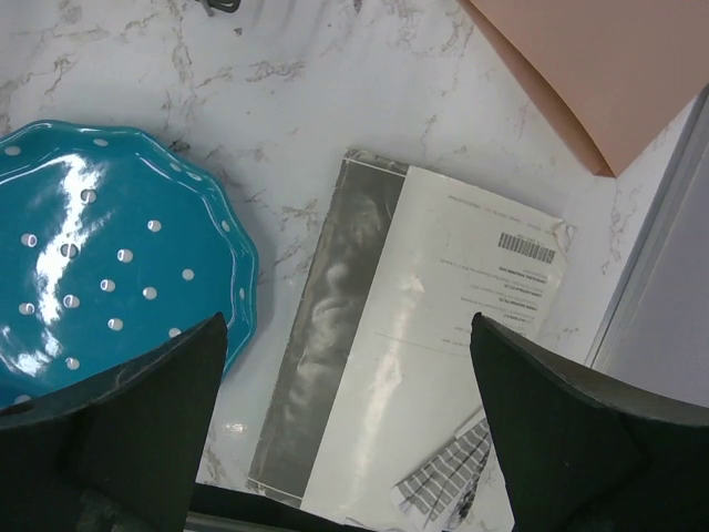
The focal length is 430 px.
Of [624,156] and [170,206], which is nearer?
[170,206]

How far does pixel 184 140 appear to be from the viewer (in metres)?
0.279

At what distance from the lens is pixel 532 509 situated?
0.100m

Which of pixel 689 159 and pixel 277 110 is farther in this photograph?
pixel 689 159

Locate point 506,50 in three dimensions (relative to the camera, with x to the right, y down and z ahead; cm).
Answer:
(11.0, -15.5, 30.7)

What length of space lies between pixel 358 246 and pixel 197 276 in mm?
108

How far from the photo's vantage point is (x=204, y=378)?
0.127 meters

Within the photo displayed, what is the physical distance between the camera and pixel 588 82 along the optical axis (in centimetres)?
29.7

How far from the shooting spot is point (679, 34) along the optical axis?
0.308 metres

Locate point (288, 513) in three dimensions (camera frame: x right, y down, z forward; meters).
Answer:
(-0.052, 0.201, 0.350)

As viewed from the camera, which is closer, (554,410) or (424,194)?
(554,410)

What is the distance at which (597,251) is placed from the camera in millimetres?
351

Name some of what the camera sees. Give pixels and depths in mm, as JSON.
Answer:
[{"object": "paper", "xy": [443, 333], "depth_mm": 307}]

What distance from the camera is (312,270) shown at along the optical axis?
308 millimetres

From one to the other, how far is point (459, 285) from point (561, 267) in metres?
0.083

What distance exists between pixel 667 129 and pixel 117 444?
42.1 cm

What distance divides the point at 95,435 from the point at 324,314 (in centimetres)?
23.2

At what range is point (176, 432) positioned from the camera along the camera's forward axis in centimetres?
10.7
